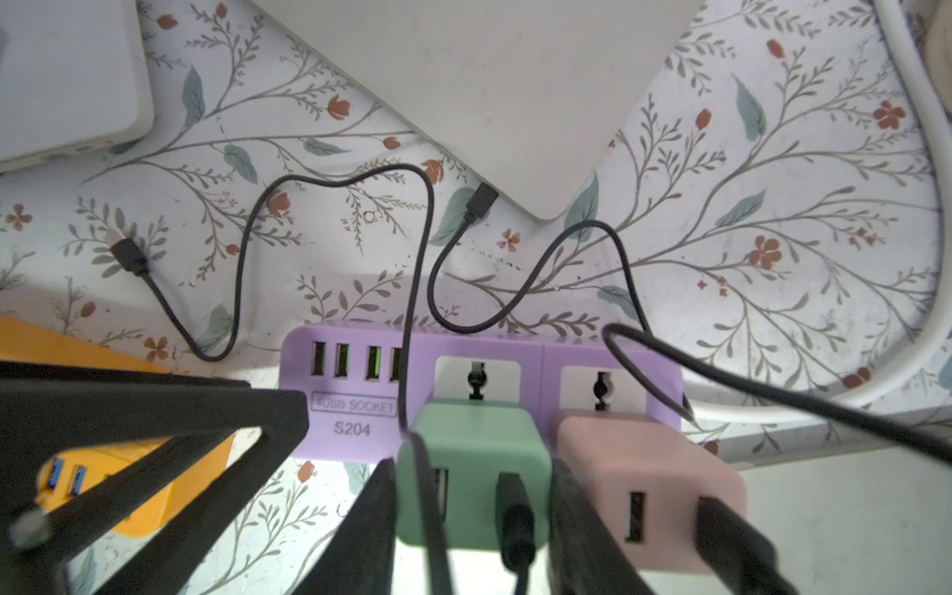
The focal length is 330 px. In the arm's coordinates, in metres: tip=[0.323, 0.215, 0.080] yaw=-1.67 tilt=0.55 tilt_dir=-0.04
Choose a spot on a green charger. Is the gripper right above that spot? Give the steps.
Green charger: pixel (481, 437)
Going straight down, the gripper lands at: (473, 481)
Gap right in the image ≈ 0.003 m
Gap up in the image ≈ 0.014 m
Image right, in the arm's axes = (cos(yaw), sin(yaw)) = (cos(-1.67), sin(-1.67)) = (-0.099, -0.995)
Image up, in the arm's axes = (-sin(yaw), cos(yaw)) = (0.995, -0.099)
Move = gap right × image right + gap up × image up = 0.003 × (-0.099, -0.995) + 0.014 × (0.995, -0.099) = (0.014, -0.004) m
Goal = tip + move = (0.323, 0.215) + (0.014, -0.004) = (0.337, 0.211) m
Distance to move = √(0.014² + (-0.004)²) = 0.015 m
Lined up (within 0.02 m)? 0.015 < 0.02, so yes
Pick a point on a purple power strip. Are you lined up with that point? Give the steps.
Purple power strip: pixel (352, 401)
Going straight down, the gripper lands at: (473, 481)
Gap right in the image ≈ -0.049 m
Gap up in the image ≈ 0.013 m
Image right, in the arm's axes = (cos(yaw), sin(yaw)) = (cos(-1.67), sin(-1.67)) = (-0.099, -0.995)
Image up, in the arm's axes = (-sin(yaw), cos(yaw)) = (0.995, -0.099)
Move = gap right × image right + gap up × image up = -0.049 × (-0.099, -0.995) + 0.013 × (0.995, -0.099) = (0.018, 0.047) m
Goal = tip + move = (0.323, 0.215) + (0.018, 0.047) = (0.341, 0.262) m
Distance to move = √(0.018² + 0.047²) = 0.050 m
Lined up (within 0.02 m)? 0.050 ≥ 0.02, so no
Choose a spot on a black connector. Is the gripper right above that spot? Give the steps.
Black connector: pixel (127, 253)
Going straight down, the gripper lands at: (473, 481)
Gap right in the image ≈ -0.169 m
Gap up in the image ≈ 0.072 m
Image right, in the arm's axes = (cos(yaw), sin(yaw)) = (cos(-1.67), sin(-1.67)) = (-0.099, -0.995)
Image up, in the arm's axes = (-sin(yaw), cos(yaw)) = (0.995, -0.099)
Move = gap right × image right + gap up × image up = -0.169 × (-0.099, -0.995) + 0.072 × (0.995, -0.099) = (0.088, 0.161) m
Goal = tip + move = (0.323, 0.215) + (0.088, 0.161) = (0.411, 0.376) m
Distance to move = √(0.088² + 0.161²) = 0.183 m
Lined up (within 0.02 m)? 0.183 ≥ 0.02, so no
